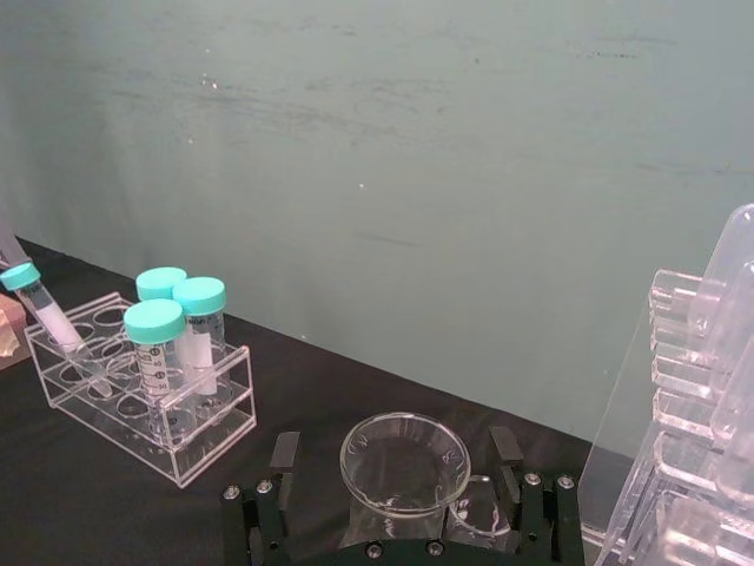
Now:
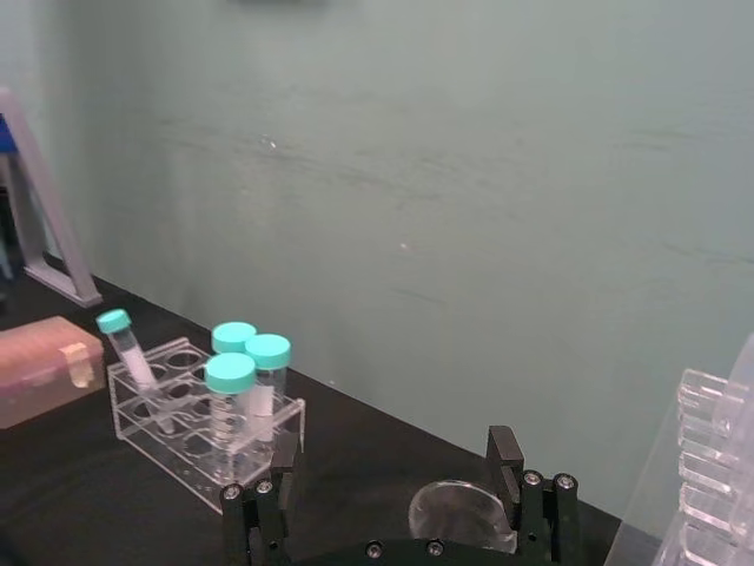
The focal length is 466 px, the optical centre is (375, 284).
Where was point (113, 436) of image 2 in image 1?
[45, 406]
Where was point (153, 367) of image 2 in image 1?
[78, 326]
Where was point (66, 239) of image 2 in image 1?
out of view
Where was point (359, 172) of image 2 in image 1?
[309, 109]
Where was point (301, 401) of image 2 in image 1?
[244, 348]
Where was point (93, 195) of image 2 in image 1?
[27, 158]
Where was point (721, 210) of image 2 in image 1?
[689, 119]
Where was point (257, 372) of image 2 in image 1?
[187, 318]
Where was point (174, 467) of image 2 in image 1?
[114, 433]
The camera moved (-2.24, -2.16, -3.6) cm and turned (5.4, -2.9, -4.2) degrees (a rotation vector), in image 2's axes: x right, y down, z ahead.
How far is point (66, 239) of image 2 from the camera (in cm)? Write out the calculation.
In image 1: out of view, so can't triangulate
Estimated depth ≈ 60.9 cm
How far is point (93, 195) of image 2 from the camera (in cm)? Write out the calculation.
In image 1: (27, 158)
Lens distortion: small
With the camera's turn undone = (27, 158) rotated by (-5.4, 2.9, 4.2) degrees = (77, 185)
Shift in x = 77 - 93 = -16 px
Pixels from centre = 77 - 375 = -298 px
Depth = (focal length × move right - pixels from centre × move ahead) / shift = (466 × (-2.24) - (-298) × (-3.6)) / (-16) = (-1043.84 - 1072.8) / (-16) = -2116.64 / (-16) = 132.3 cm
